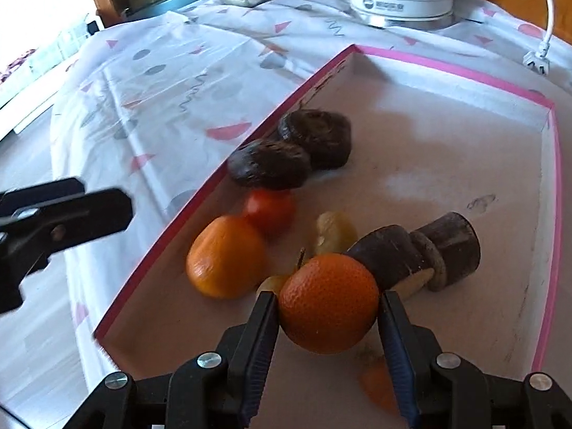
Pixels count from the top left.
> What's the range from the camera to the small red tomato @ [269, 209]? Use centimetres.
About 16.4 centimeters
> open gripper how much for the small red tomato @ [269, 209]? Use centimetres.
About 2.7 centimeters
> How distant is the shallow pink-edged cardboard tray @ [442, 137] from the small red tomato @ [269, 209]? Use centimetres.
About 13.7 centimeters
